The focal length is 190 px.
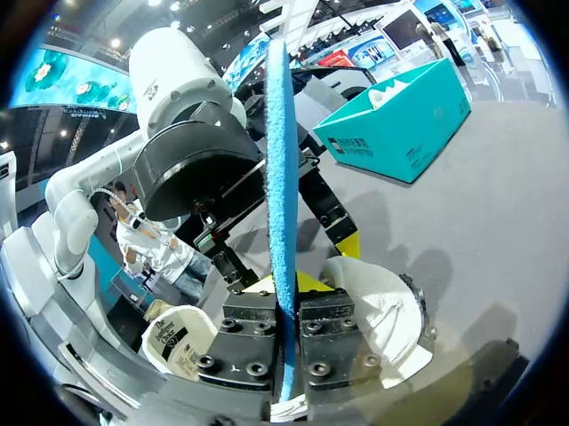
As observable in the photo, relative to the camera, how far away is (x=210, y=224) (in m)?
0.160

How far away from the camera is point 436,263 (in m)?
0.148

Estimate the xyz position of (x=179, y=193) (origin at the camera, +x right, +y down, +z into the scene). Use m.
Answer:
(-0.060, -0.006, 0.092)

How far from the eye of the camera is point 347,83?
7.389 ft

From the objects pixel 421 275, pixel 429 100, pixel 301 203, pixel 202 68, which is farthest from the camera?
pixel 301 203

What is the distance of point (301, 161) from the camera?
0.127 m

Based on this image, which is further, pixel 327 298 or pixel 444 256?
pixel 444 256

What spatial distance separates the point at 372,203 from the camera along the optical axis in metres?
0.315

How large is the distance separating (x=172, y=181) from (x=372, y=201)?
1.052 ft

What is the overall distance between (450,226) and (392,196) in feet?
0.435

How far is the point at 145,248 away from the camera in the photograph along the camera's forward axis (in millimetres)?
1106

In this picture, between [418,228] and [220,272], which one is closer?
[220,272]

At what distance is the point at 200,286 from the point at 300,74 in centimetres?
268.8

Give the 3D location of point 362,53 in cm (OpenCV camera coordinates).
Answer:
(251.8, -517.4, 452.7)

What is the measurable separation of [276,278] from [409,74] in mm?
572

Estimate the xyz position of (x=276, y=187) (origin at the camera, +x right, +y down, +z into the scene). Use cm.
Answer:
(-0.4, -0.6, 6.8)

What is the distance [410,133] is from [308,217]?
0.294m

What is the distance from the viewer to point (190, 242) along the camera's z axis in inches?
103.02

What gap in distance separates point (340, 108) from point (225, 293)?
65.8 centimetres

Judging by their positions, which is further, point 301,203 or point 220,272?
point 301,203

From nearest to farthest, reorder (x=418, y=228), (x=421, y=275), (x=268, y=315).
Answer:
(x=268, y=315) → (x=421, y=275) → (x=418, y=228)

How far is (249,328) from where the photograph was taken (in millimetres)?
64

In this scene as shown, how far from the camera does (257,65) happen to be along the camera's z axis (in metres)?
4.811
